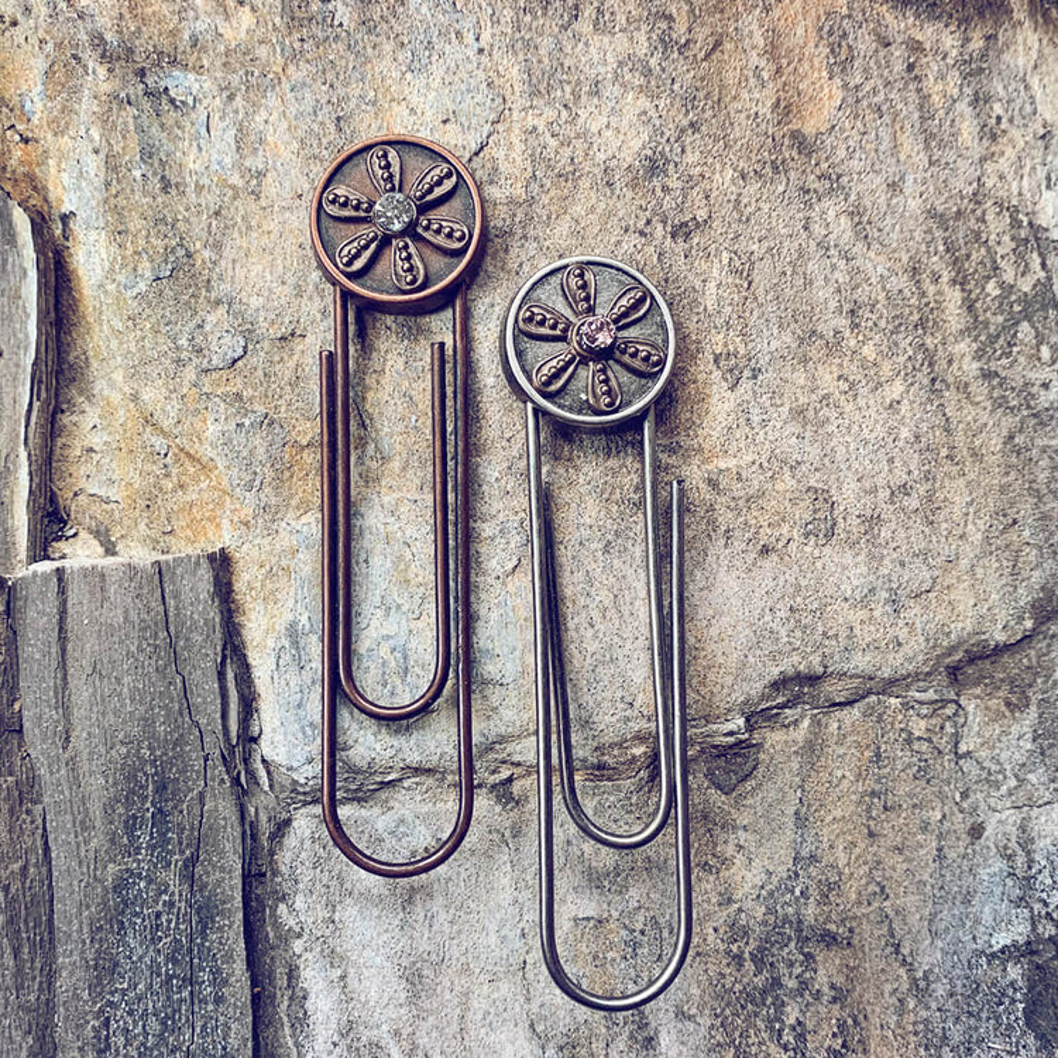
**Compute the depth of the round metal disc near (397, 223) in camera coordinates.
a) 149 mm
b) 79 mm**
a

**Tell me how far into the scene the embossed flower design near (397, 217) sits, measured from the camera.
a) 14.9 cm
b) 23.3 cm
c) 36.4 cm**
a

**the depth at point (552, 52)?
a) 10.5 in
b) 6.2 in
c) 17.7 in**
b

